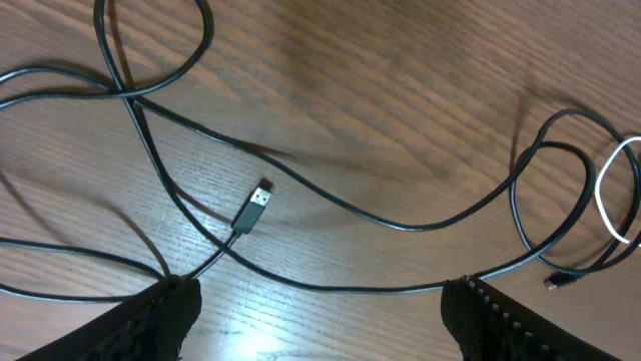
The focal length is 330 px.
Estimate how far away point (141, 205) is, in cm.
24.3
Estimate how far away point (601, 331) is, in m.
0.33
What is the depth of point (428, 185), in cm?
26.7
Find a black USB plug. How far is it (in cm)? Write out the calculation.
Location: (252, 209)
Edges: (237, 232), (269, 183)
Apparent size = √((269 - 237)² + (232 - 183)²) = 59 px
Actual size ≈ 4.5 cm
Depth = focal length × actual size / apparent size = 330 × 4.5 / 59 = 25.2 cm
